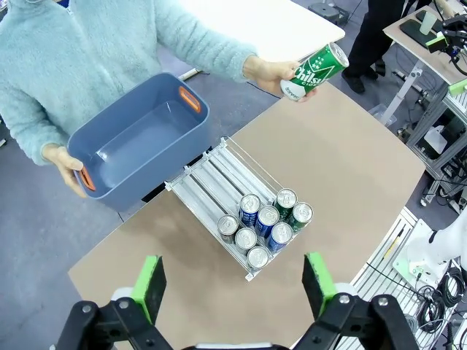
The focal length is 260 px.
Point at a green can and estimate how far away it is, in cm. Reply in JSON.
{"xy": [300, 218], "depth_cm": 61.3}
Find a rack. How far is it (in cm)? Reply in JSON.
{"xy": [211, 187], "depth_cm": 79.4}
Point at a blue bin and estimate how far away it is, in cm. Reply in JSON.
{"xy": [139, 142], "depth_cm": 67.5}
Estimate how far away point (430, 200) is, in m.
1.682
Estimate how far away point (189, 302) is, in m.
0.656
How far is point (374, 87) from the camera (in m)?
2.216
